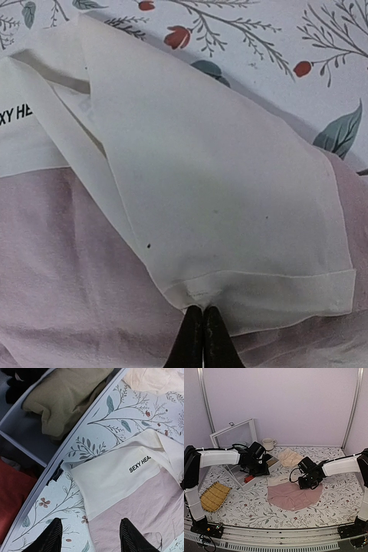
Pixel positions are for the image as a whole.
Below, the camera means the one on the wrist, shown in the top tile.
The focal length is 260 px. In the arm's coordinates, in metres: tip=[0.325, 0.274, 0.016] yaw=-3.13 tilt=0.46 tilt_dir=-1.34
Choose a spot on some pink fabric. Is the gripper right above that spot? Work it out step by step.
Pink fabric: at (206, 184)
Where the gripper would land: (203, 311)
Offset right in the picture ≈ 0.003 m
Offset up in the picture ≈ 0.052 m
Picture right, in the arm's axes = (cos(yaw), sin(yaw)) = (cos(-3.13), sin(-3.13)) = (-1.000, -0.012)
Picture up, in the arm's axes = (-sin(yaw), cos(yaw)) = (0.012, -1.000)
Move = offset right × picture right + offset up × picture up = 0.003 × (-1.000, -0.012) + 0.052 × (0.012, -1.000) = (-0.002, -0.052) m
Goal = tip + move = (0.325, 0.274) + (-0.002, -0.052) = (0.323, 0.222) m
Distance to move = √((-0.002)² + (-0.052)²) = 0.052 m
Lined up (within 0.02 m)? 0.052 ≥ 0.02, so no
